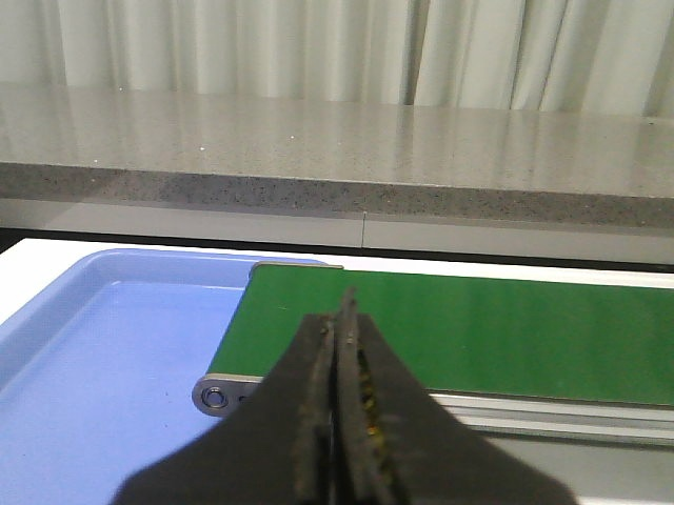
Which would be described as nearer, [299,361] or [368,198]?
[299,361]

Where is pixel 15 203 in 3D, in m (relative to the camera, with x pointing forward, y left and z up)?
(0.628, 0.389, 0.031)

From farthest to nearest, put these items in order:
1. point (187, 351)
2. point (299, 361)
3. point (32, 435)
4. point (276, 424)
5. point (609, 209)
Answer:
point (609, 209)
point (187, 351)
point (32, 435)
point (299, 361)
point (276, 424)

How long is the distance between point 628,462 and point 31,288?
0.531 m

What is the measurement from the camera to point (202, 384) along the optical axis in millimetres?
305

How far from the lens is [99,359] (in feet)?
1.383

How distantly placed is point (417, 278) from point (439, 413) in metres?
0.364

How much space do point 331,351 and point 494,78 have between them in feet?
3.743

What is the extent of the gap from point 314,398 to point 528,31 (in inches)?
47.16

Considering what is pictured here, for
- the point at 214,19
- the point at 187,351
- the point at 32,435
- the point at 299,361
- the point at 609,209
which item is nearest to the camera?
the point at 299,361

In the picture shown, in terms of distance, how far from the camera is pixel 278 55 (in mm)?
1126

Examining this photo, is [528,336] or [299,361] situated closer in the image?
[299,361]

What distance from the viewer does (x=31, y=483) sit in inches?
12.27

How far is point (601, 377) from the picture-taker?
32.6 centimetres

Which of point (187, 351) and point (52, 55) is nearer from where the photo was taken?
point (187, 351)

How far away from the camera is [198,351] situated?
1.431 feet

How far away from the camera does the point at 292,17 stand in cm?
110.7

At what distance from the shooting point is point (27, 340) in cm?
41.5

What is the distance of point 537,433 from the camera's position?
1.017ft

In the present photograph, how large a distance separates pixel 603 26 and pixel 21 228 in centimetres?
113.9

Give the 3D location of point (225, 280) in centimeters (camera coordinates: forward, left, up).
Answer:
(54.0, 11.7, -5.4)

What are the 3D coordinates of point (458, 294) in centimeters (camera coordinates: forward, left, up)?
(41.4, -9.7, -5.2)

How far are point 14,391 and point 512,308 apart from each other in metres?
0.376
